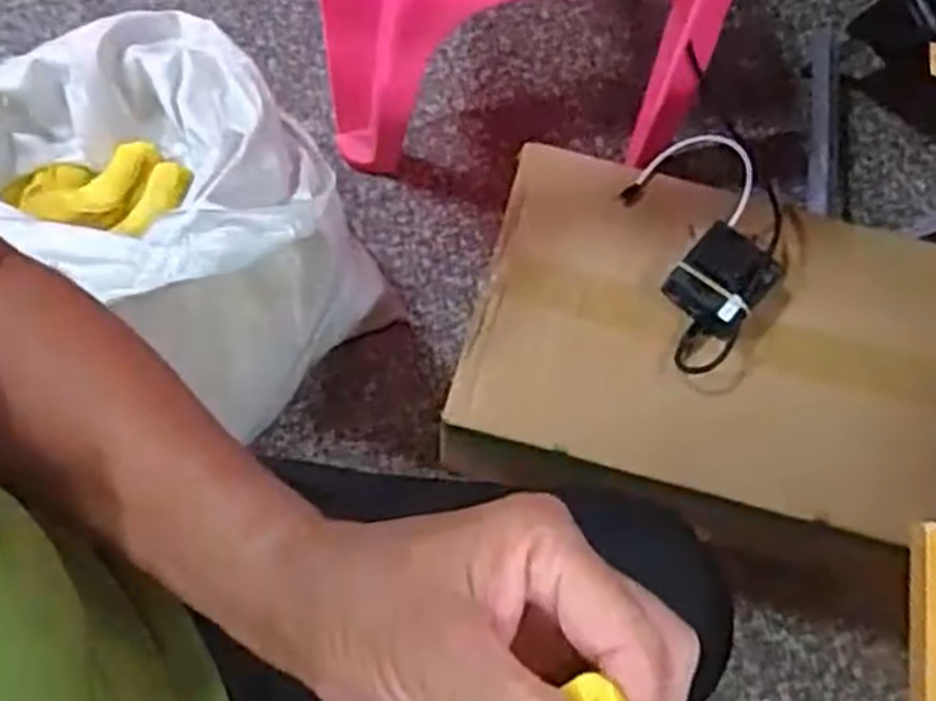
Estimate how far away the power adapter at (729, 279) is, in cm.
77.0
